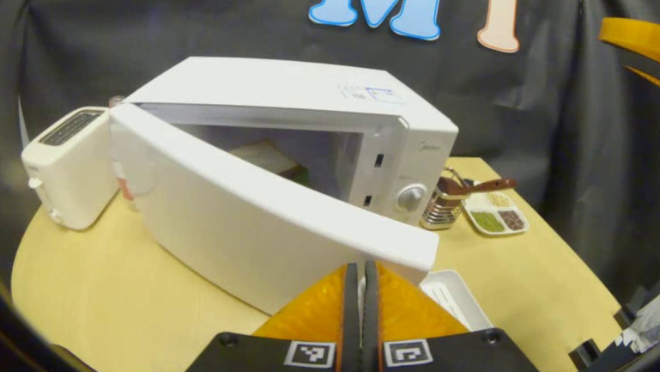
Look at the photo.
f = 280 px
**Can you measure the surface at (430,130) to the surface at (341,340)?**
293 mm.

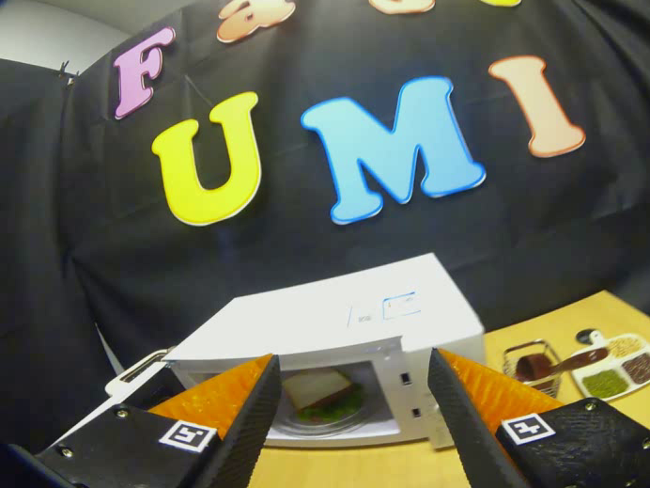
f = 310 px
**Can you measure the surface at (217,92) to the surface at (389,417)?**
819 mm.

